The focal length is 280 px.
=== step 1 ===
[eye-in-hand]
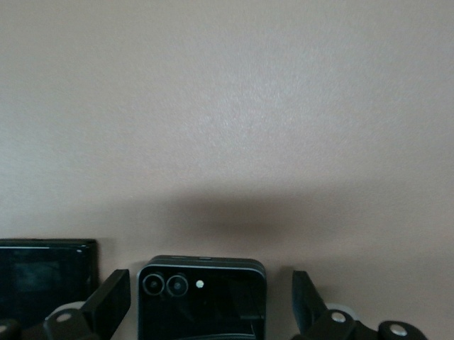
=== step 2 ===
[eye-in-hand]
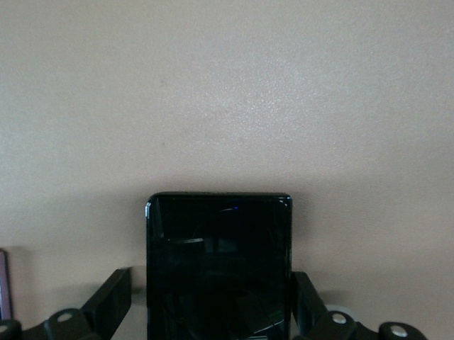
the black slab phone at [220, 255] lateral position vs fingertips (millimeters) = right 6
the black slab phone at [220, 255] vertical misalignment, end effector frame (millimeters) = up 26
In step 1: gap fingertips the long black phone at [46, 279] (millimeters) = 96
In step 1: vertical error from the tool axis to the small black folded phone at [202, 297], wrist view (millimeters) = down 4
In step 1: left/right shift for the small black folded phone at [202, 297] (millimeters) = left 4
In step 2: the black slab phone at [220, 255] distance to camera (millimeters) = 130
